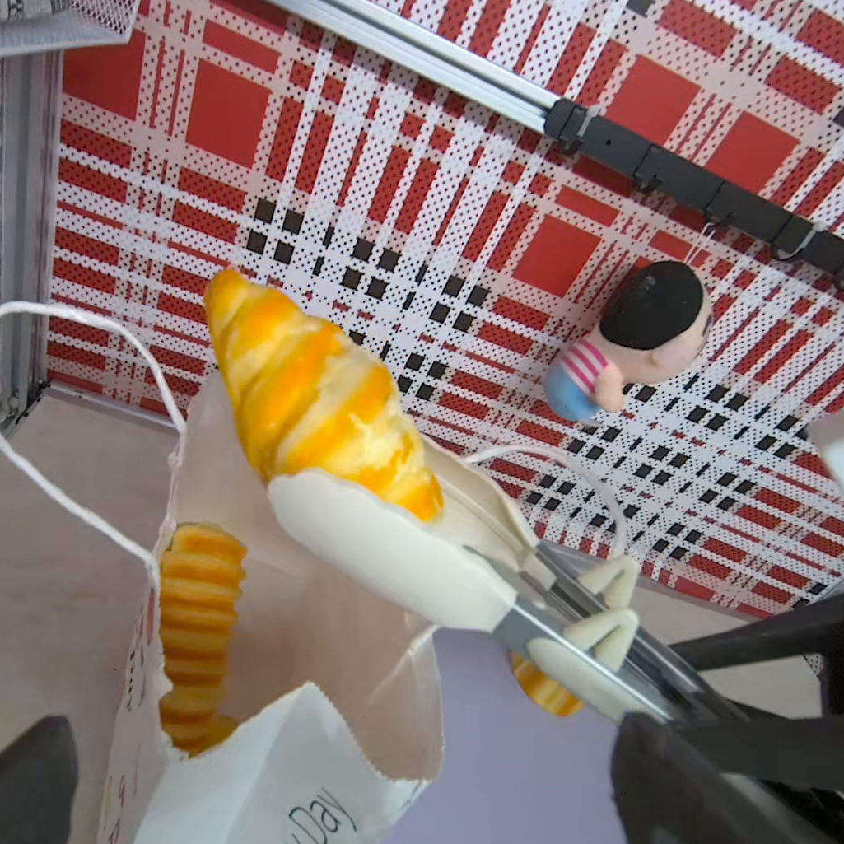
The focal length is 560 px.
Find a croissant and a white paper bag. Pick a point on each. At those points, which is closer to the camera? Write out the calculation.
Croissant: at (319, 416), depth: about 17.1 cm
White paper bag: at (236, 834), depth: about 21.1 cm
Comparison: 17.1 < 21.1
Answer: croissant
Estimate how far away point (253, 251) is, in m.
0.603
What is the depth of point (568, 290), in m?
0.620
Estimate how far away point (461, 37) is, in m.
0.480
